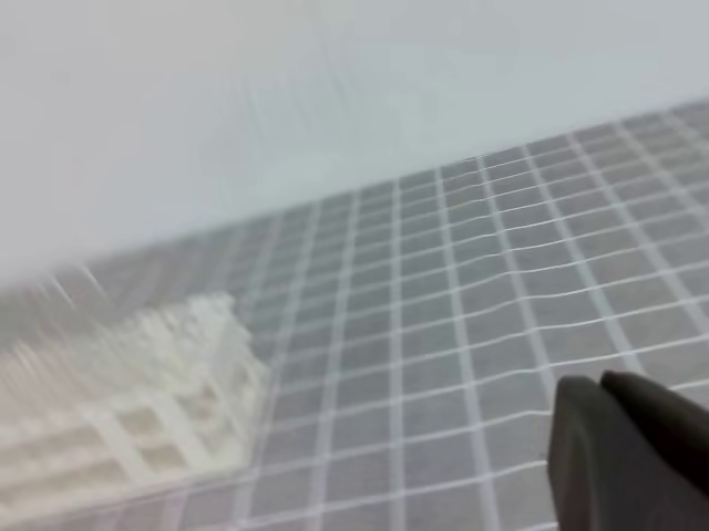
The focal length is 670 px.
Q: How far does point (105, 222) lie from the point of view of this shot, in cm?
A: I'd estimate 83.8 centimetres.
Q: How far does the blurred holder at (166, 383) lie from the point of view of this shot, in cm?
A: I'd estimate 41.2 centimetres.
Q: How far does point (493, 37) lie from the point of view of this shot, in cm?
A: I'd estimate 69.3 centimetres.
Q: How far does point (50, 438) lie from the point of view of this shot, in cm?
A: I'd estimate 42.1 centimetres.
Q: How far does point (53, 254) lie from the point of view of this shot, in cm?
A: I'd estimate 86.5 centimetres.
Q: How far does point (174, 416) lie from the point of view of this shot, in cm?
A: I'd estimate 40.3 centimetres.
